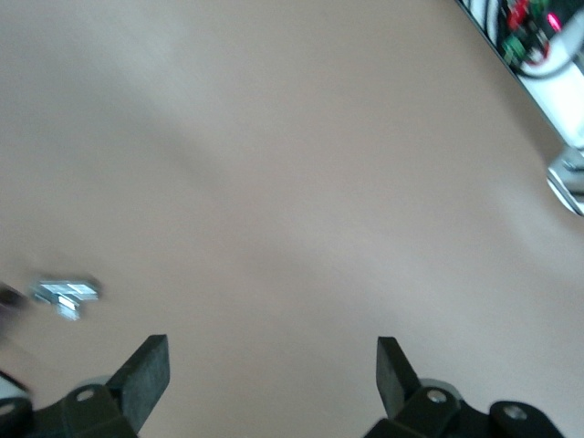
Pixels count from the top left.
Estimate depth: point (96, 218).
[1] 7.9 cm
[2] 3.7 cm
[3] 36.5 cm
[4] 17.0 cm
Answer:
[3] 36.5 cm
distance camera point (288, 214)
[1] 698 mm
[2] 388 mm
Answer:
[2] 388 mm
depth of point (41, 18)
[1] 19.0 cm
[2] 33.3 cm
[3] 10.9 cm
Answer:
[2] 33.3 cm
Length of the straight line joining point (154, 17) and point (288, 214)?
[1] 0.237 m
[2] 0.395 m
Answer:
[1] 0.237 m
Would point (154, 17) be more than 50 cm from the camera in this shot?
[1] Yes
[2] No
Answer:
[2] No
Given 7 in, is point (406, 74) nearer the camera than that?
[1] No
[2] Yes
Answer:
[1] No
